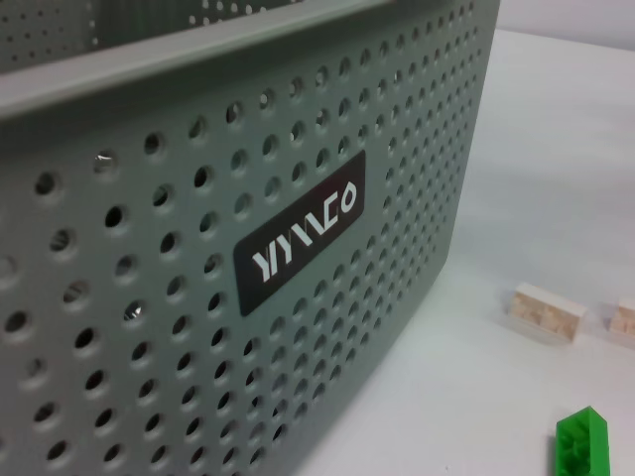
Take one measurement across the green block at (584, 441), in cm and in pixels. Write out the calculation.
True span ≈ 1.7 cm
Edges: (557, 441), (607, 441)
Span in pixels = 607 - 557 = 50 px
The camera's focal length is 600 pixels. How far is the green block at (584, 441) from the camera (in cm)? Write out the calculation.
Depth = focal length × true span / span in pixels = 600 × 1.7 / 50 = 20.4 cm
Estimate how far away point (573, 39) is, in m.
0.752
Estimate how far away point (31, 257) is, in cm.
9.3
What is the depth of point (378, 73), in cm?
16.2
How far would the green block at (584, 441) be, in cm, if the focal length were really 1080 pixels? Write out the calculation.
Depth = focal length × true span / span in pixels = 1080 × 1.7 / 50 = 36.7 cm
